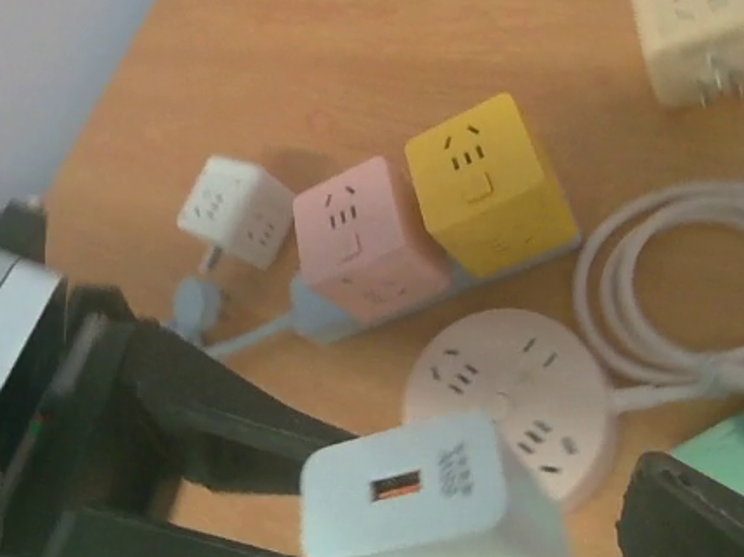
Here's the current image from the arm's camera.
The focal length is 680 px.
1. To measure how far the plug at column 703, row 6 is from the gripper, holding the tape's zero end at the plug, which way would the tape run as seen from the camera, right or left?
left
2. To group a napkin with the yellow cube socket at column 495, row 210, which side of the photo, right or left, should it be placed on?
right
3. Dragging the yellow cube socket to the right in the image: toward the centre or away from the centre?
away from the centre
